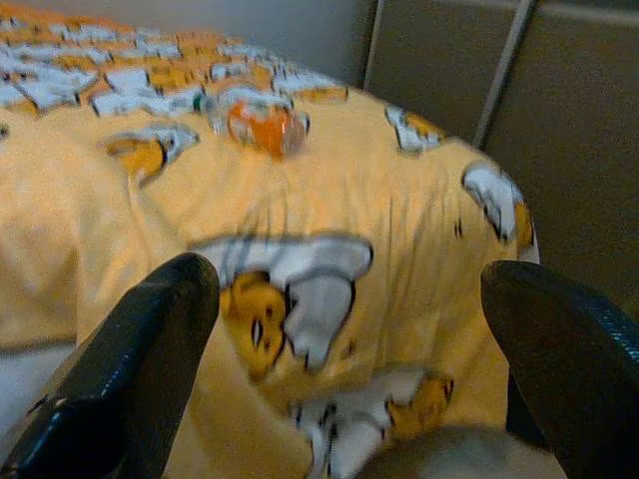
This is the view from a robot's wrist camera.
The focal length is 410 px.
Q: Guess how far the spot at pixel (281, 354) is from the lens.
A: 16.3 in
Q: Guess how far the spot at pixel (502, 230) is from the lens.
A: 22.7 in
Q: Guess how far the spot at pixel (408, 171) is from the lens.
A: 21.6 in
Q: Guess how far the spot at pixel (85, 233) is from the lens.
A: 12.0 in
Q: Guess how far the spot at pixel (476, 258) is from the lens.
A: 22.2 in
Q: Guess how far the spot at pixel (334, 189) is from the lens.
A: 19.0 in
